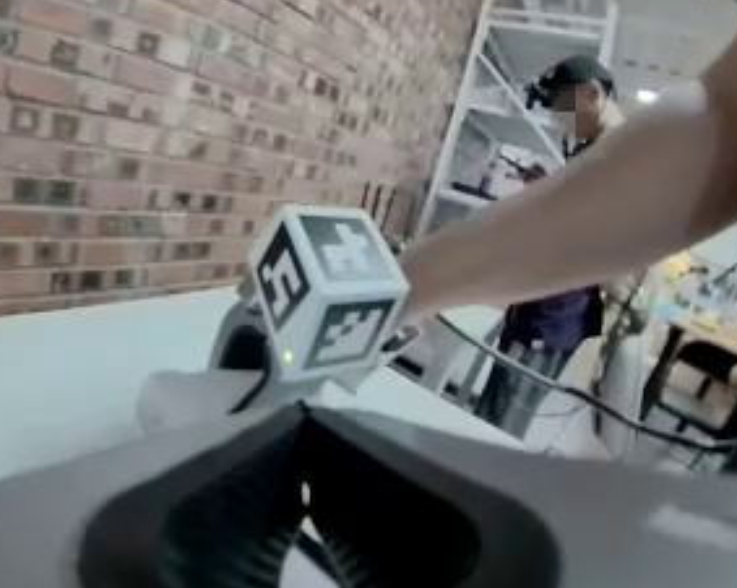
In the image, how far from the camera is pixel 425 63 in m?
1.375

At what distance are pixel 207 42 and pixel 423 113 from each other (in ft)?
3.502

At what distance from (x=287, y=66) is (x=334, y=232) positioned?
0.833 metres

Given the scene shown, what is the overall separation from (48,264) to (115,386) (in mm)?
423

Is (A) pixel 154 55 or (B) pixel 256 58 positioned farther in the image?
(B) pixel 256 58

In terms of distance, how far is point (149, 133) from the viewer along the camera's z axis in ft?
2.098

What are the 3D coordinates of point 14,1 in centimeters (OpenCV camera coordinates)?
(-51.3, -42.2, 32.5)

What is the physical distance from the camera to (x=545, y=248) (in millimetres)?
256

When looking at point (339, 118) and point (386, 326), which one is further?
point (339, 118)

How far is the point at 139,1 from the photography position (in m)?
0.489

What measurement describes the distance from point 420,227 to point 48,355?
1.740 m

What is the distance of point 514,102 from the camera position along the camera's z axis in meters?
1.655

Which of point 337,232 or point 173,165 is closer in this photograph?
point 337,232

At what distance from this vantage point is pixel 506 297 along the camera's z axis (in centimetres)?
28.5

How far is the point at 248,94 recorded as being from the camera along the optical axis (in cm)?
79.4

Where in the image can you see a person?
(569, 87)

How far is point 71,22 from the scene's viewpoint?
41.6cm

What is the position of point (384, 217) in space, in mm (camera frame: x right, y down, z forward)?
(70, -315, 1619)
